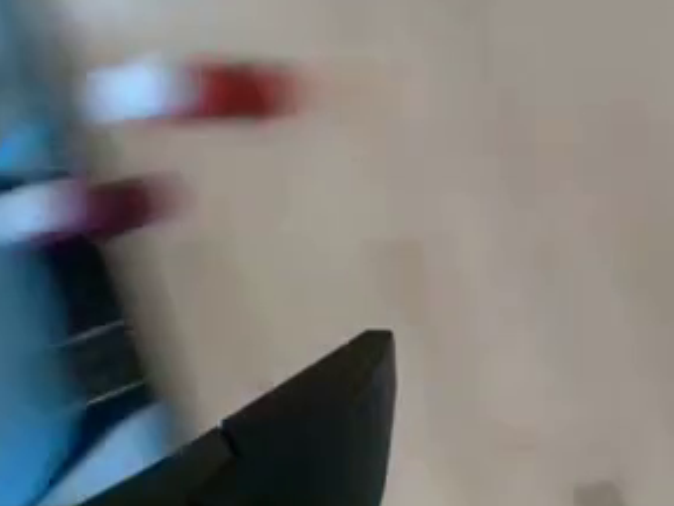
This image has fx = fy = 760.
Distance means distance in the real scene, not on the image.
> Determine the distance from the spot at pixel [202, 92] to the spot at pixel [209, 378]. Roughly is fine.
21cm
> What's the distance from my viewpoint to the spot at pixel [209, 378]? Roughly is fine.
52cm
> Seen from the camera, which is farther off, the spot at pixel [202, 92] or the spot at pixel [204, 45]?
the spot at pixel [204, 45]
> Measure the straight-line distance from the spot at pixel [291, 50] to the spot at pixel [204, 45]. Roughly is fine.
7cm
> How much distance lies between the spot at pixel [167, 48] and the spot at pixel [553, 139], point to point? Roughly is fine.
26cm
